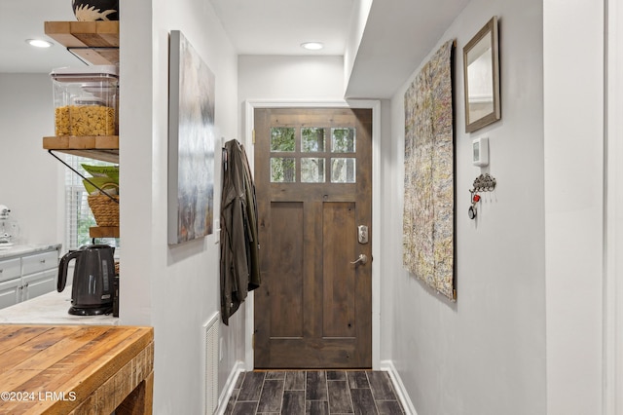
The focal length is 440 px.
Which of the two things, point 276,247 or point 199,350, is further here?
point 276,247

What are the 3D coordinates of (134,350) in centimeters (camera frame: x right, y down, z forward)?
(-55, 44, 136)

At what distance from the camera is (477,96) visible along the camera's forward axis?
165 cm

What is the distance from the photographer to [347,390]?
316cm

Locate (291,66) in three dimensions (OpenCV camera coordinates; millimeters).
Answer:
(-161, -1138, 3561)

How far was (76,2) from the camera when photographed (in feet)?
5.33

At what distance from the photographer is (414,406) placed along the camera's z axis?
2.70 metres

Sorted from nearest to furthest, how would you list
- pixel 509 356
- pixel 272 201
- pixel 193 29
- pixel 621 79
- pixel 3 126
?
pixel 621 79 → pixel 509 356 → pixel 193 29 → pixel 272 201 → pixel 3 126

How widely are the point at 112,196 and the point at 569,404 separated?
1.62 meters

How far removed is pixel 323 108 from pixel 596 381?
279 centimetres

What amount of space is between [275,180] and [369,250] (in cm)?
95

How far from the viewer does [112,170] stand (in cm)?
168

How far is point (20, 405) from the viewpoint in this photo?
90cm

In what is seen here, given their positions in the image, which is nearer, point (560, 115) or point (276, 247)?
point (560, 115)

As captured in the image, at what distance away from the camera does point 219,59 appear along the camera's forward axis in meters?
2.82

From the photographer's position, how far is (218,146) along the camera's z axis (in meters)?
2.72

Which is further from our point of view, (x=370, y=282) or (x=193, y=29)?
(x=370, y=282)

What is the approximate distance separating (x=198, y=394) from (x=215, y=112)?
62.4 inches

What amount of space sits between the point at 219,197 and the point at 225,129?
1.66ft

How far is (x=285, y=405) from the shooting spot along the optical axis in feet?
9.53

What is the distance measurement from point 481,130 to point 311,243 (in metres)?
2.10

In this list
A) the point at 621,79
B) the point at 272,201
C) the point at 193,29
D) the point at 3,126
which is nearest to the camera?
the point at 621,79

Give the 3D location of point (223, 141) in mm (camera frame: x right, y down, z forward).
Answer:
(-577, -431, 2885)
